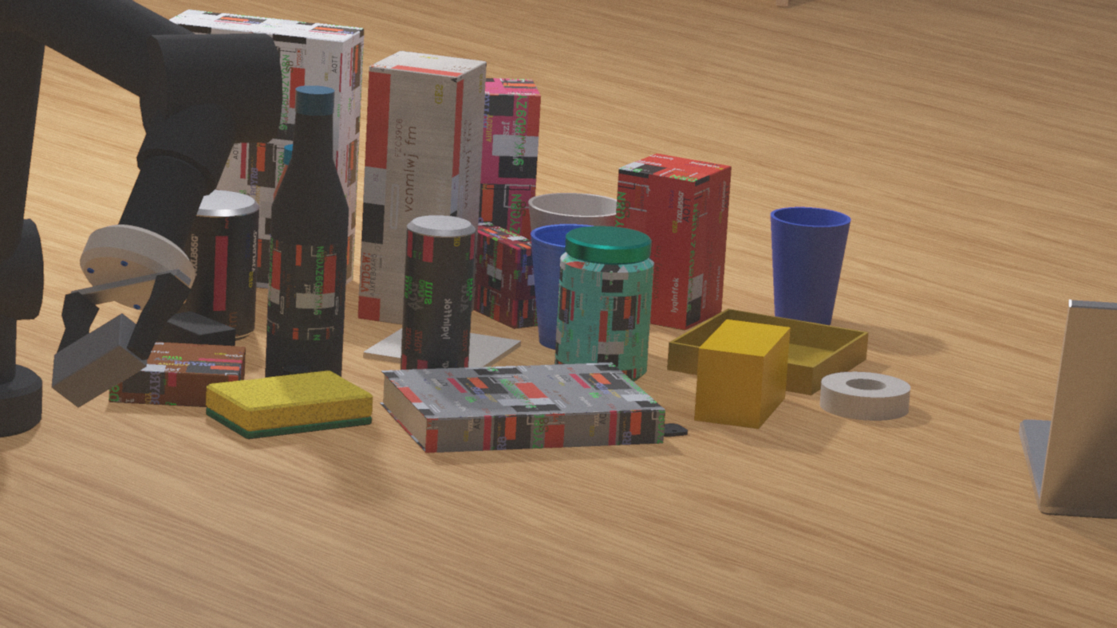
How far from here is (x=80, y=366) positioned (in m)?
2.708

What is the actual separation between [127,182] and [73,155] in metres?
0.116

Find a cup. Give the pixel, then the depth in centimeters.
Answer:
(807,261), 344.4 centimeters

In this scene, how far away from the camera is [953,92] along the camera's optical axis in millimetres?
4423

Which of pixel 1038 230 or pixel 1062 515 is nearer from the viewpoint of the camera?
pixel 1062 515

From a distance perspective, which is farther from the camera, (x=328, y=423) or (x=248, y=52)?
(x=328, y=423)

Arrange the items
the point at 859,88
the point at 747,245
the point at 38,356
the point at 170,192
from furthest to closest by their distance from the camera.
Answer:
1. the point at 859,88
2. the point at 747,245
3. the point at 38,356
4. the point at 170,192

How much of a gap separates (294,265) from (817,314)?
0.503 metres

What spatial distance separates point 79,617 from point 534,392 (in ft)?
1.849

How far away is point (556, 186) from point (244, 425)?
0.889m

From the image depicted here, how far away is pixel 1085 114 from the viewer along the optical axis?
14.289 feet

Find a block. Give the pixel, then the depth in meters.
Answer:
(742, 374), 3.170 meters

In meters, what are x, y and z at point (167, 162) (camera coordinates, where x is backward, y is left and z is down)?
(-2.772, 0.261, -0.101)

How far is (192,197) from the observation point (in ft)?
9.093

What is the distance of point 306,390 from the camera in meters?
3.125

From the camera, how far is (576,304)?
3.253m

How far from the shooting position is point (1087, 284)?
3.665 meters

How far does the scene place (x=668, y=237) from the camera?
11.245ft

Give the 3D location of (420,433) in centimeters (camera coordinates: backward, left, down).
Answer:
(-308.9, 10.3, 8.9)
